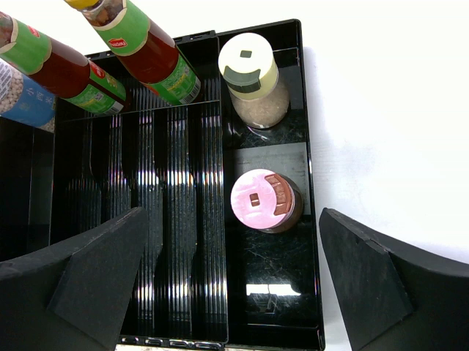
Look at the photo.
The side-to-side move that centers the gripper on the pink-capped bottle at 261,200 is 2 cm right.
By my estimate, the pink-capped bottle at 261,200 is 22 cm from the camera.
To be level with the yellow-green-capped bottle at 249,72, the gripper must still advance 14 cm.
Relative to my fingers, the yellow-green-capped bottle at 249,72 is on my right.
